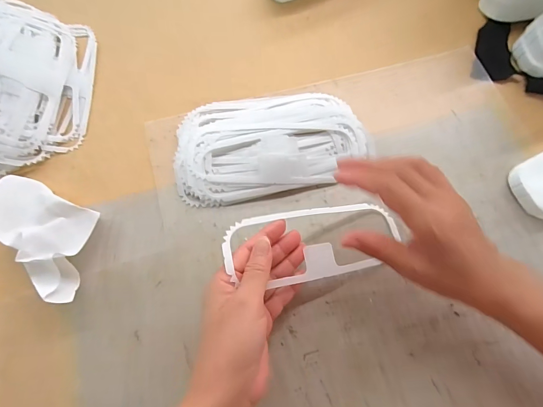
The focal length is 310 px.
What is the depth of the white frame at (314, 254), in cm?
29.7
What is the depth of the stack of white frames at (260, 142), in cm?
36.3
